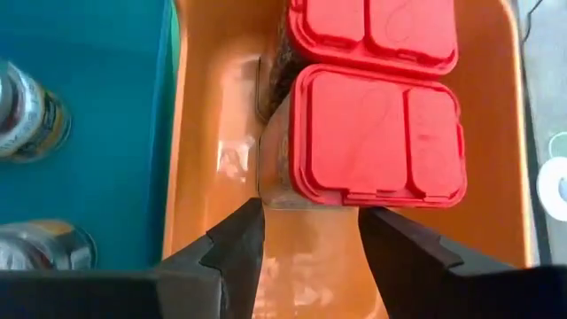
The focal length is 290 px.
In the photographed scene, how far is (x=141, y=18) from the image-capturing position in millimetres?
156

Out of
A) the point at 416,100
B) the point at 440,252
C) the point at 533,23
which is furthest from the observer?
the point at 533,23

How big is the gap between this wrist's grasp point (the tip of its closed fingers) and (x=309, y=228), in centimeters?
6.4

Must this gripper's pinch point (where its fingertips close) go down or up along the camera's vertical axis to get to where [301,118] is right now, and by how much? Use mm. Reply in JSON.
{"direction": "up", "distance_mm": 30}

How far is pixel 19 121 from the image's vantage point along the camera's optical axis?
11.1 cm

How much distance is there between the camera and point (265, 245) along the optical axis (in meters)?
0.16

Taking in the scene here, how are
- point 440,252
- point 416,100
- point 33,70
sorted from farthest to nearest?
point 33,70, point 416,100, point 440,252

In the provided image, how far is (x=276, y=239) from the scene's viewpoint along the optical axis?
0.16 m

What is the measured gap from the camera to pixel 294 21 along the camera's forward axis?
3.15 inches

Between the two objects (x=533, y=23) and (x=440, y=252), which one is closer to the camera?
(x=440, y=252)

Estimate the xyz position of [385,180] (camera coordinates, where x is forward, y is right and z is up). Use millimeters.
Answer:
(79, 27, -5)

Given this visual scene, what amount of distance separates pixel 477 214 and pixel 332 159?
98 millimetres

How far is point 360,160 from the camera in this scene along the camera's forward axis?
0.08 meters

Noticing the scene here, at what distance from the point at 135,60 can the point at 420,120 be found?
0.479ft

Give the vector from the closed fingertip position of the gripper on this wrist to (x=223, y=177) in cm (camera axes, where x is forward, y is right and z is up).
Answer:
(5.1, -4.7, 0.9)

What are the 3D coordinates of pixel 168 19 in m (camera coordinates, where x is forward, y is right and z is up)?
(0.159, -0.067, 0.079)

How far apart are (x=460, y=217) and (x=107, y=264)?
0.17 m

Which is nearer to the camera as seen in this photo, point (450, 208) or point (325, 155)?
point (325, 155)

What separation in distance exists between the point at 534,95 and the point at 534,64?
17.1 cm

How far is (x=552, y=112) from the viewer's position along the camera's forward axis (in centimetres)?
148.2

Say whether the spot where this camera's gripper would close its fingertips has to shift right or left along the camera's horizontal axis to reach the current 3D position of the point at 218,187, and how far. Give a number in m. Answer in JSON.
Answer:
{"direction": "left", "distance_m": 0.049}

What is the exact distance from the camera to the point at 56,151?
141 millimetres

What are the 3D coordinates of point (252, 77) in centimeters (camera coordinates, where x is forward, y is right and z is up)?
(17.0, -2.2, 4.9)

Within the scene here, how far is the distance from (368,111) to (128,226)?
12.9 centimetres

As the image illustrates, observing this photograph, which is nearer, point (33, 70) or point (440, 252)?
point (440, 252)

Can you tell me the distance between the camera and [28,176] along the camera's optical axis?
137 millimetres

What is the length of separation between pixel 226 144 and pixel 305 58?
0.09 metres
